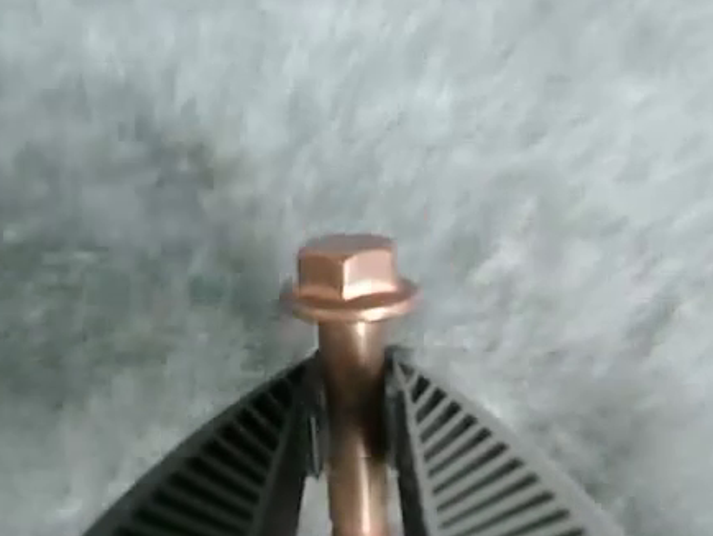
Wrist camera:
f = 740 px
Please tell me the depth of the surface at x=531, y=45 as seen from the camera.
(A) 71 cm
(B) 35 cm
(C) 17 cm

C

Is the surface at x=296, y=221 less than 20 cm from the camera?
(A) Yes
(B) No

A

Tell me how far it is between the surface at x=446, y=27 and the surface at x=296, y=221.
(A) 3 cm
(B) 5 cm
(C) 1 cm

B

